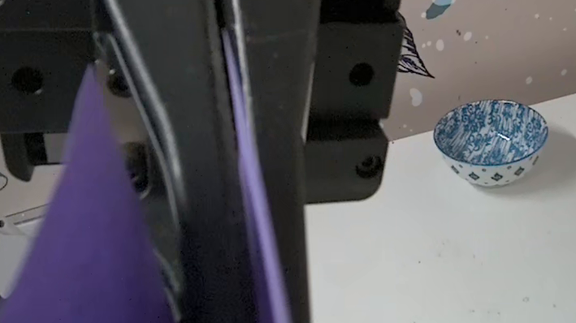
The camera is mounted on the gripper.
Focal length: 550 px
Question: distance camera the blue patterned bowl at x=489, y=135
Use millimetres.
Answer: 651

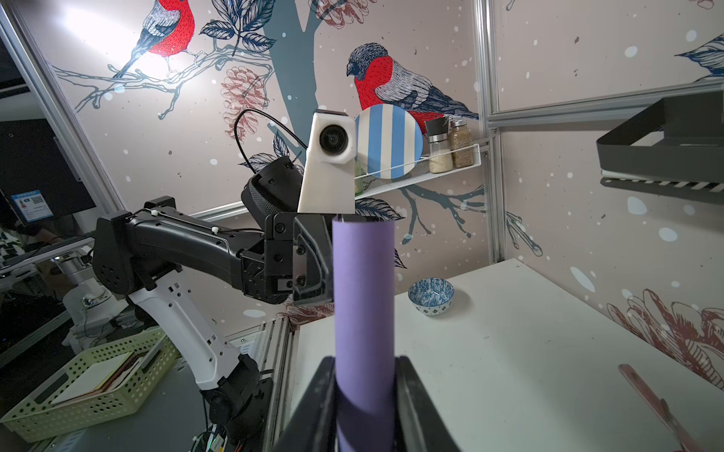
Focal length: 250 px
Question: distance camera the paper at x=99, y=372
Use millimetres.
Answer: 719

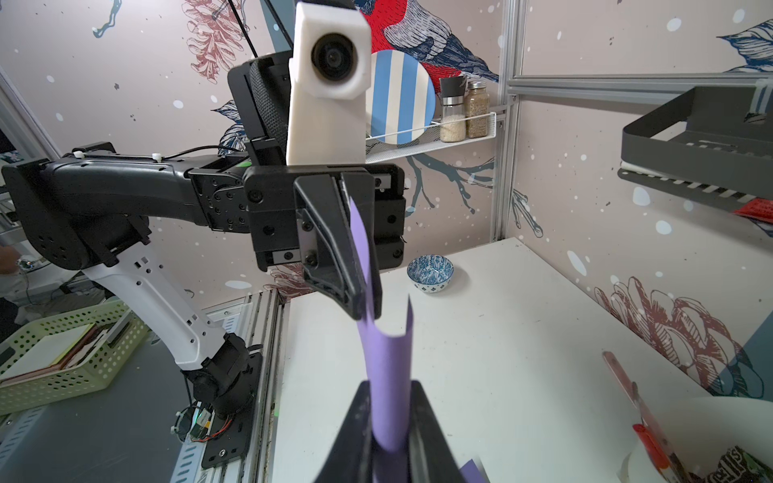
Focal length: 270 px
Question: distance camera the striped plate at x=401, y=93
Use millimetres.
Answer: 636

